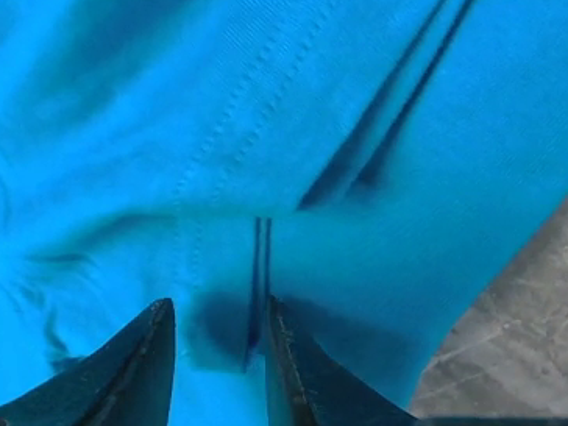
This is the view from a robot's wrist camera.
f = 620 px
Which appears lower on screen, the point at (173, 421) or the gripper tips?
the point at (173, 421)

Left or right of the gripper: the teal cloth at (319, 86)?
right

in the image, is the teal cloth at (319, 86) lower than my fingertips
no

